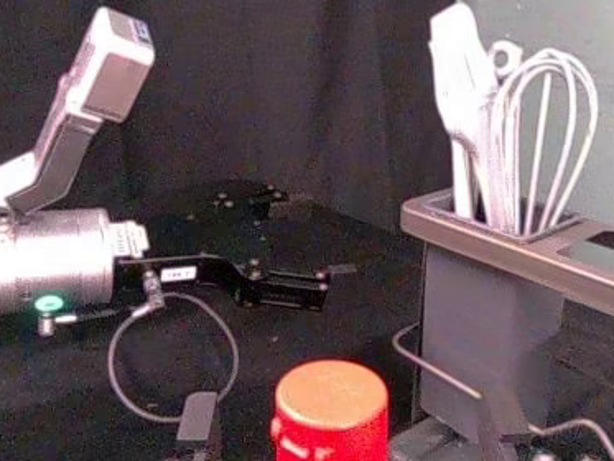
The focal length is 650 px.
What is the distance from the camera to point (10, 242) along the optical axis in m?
0.346

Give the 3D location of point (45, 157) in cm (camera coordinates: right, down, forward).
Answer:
(-13.0, -3.7, 31.9)

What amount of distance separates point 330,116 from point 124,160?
29.6 centimetres

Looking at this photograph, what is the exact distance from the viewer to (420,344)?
358 millimetres

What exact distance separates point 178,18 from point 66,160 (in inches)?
20.65

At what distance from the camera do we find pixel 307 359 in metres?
0.491

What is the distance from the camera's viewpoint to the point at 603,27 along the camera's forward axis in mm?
770

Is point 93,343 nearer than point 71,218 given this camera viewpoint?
No

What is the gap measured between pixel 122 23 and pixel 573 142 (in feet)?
2.266

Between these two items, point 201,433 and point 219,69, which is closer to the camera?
point 201,433

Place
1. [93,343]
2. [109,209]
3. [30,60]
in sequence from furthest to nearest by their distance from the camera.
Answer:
[109,209], [30,60], [93,343]

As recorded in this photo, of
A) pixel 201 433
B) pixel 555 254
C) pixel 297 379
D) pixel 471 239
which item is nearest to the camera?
pixel 201 433

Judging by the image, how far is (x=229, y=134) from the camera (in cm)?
87.9

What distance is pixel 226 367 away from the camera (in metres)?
0.477

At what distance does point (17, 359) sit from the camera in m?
0.486

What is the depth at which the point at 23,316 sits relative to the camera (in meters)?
0.535

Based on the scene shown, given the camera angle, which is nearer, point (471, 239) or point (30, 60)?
point (471, 239)

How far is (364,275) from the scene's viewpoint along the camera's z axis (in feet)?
2.045

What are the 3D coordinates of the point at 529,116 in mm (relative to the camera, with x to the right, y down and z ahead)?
(304, -157, 877)

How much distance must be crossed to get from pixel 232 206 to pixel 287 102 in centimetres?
48.3

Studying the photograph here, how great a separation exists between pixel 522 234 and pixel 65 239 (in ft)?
0.790

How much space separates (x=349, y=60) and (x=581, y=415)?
1.969ft

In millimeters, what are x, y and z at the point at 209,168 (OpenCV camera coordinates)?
(-133, -85, 885)
